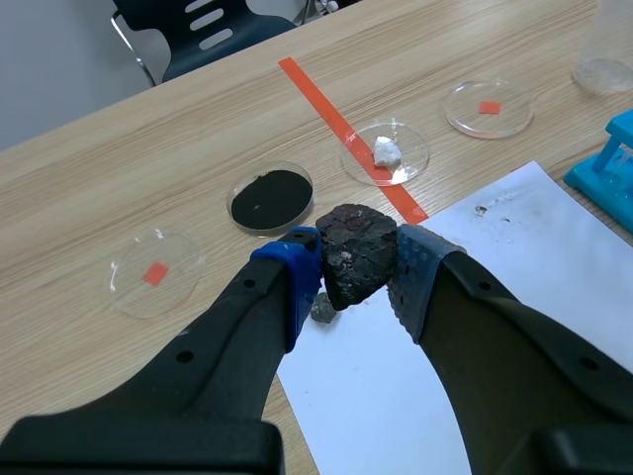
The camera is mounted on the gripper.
Q: Tell me how far into the scene the surface at 615,159 sits, measured from the camera. In millimeters, please. Format: JSON
A: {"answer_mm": 331}
Q: Tell me how far into the scene the surface at 610,88 sits, measured from the camera. In millimeters, please. Format: JSON
A: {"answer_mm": 403}
Q: Tell me how far into the scene the surface at 50,150 sits, measured from the camera. In millimeters, please. Format: JSON
A: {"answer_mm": 488}
Q: Tell me how far into the scene the surface at 441,441 sits, measured from the camera. In millimeters, please. Format: JSON
A: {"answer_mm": 255}
Q: Tell me how far into the scene the surface at 223,438 sits, measured from the camera. In millimeters, please. Format: JSON
A: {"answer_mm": 52}
